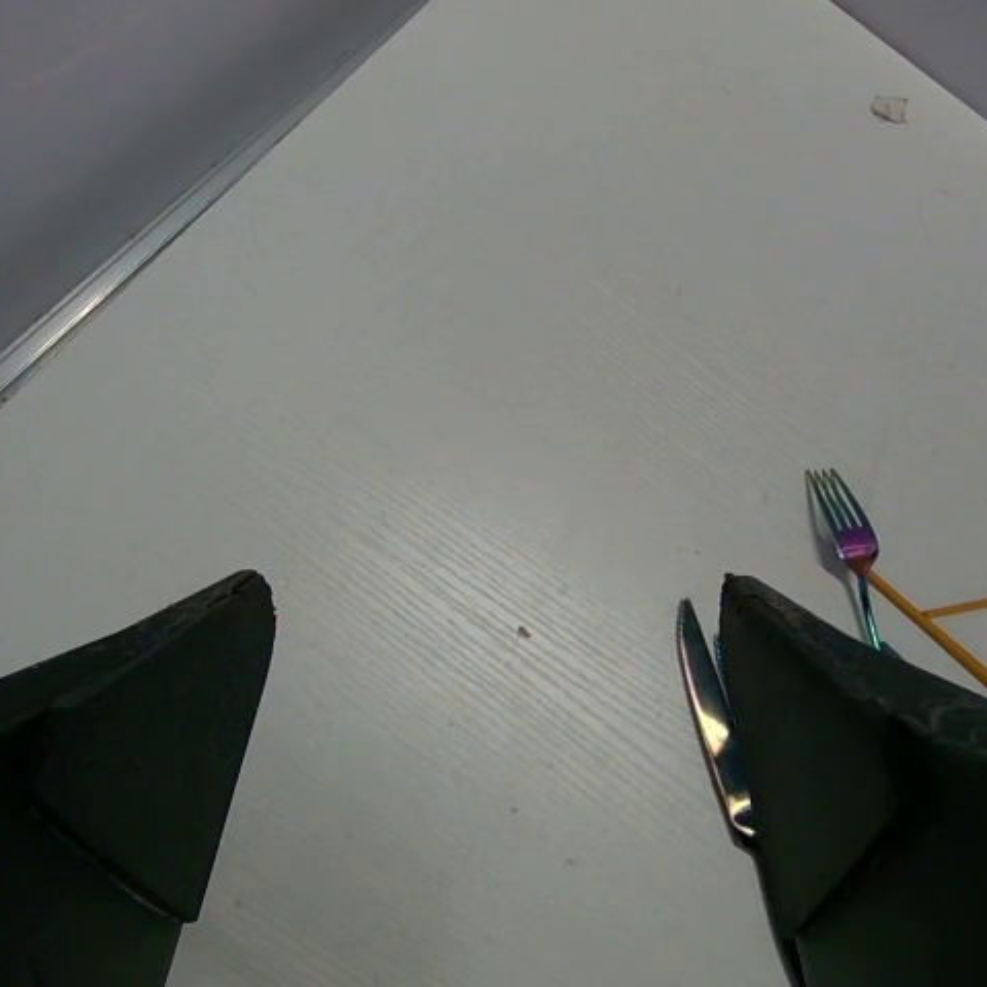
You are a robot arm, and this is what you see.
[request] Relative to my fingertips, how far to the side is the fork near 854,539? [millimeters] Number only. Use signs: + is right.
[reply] +179
